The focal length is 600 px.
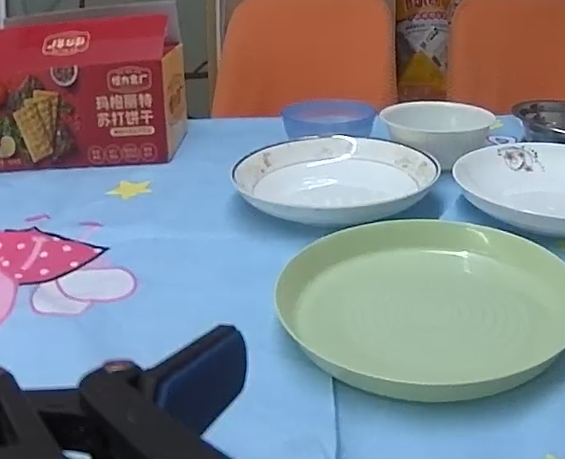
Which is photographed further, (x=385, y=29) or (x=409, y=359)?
(x=385, y=29)

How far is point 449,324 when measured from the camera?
0.337m

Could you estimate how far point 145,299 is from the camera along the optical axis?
0.388m

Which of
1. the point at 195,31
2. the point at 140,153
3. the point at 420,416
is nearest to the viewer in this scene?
the point at 420,416

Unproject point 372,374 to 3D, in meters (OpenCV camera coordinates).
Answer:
(0.041, 0.069, 0.279)

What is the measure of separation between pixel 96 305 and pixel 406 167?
30.4cm

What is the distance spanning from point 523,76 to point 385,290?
924 millimetres

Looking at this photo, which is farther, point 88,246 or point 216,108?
point 216,108

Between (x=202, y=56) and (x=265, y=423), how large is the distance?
1.560 m

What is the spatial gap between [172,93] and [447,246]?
1.232ft

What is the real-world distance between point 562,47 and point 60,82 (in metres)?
0.991

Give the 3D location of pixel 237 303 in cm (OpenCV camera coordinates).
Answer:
(-2.9, 4.6, 37.9)

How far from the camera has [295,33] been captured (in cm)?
115.3

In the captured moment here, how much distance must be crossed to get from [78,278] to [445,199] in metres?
0.311

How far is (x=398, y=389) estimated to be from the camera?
274 millimetres

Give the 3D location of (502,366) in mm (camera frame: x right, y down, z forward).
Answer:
(112, 73, 294)

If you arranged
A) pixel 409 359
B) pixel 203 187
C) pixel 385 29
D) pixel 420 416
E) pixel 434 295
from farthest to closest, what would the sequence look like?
pixel 385 29 > pixel 203 187 > pixel 434 295 > pixel 409 359 > pixel 420 416

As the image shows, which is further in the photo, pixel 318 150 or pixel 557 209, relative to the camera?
pixel 318 150

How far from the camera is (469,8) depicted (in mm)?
1128

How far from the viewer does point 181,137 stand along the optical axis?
27.73 inches

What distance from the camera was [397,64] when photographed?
1.466 m

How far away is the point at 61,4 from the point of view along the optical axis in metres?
1.680

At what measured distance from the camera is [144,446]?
0.078m
